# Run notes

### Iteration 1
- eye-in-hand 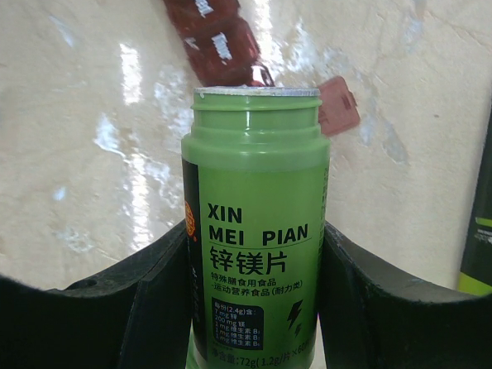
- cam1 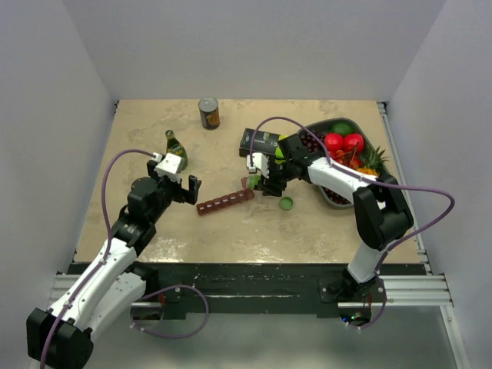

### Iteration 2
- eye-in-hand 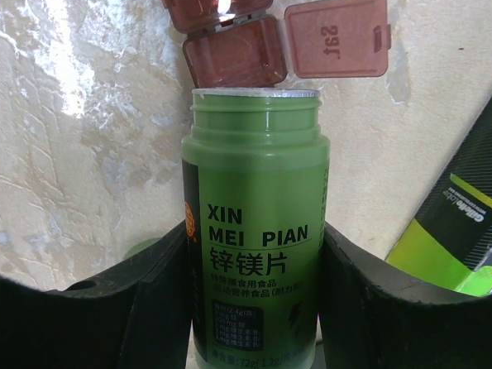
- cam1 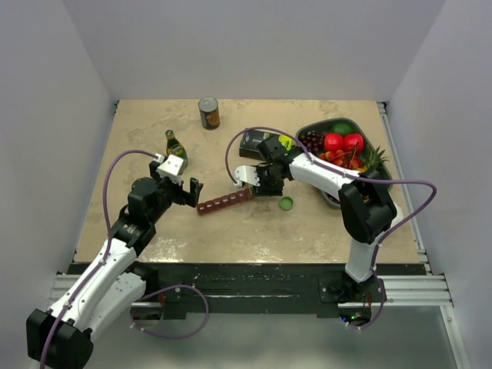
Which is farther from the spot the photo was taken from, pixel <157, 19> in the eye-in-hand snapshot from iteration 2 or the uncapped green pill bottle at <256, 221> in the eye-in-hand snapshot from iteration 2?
Pixel <157, 19> in the eye-in-hand snapshot from iteration 2
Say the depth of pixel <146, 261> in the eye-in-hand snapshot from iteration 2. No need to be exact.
9cm
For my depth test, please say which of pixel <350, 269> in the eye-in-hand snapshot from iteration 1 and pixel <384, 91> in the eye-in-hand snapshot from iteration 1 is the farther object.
Pixel <384, 91> in the eye-in-hand snapshot from iteration 1
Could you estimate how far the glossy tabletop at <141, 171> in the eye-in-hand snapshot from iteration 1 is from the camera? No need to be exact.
21cm
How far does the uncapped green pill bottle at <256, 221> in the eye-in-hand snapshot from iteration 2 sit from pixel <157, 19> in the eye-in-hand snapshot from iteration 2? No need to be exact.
10cm
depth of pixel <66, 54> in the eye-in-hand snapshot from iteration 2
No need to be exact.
14cm
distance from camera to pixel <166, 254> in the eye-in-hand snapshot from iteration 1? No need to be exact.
10cm
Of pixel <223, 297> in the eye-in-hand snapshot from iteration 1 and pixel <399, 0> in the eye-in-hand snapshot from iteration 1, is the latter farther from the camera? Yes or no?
Yes
